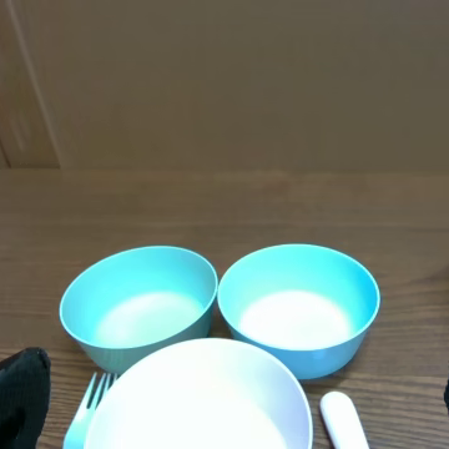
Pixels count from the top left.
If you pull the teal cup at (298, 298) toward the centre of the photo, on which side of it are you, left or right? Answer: left
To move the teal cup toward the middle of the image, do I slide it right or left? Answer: left
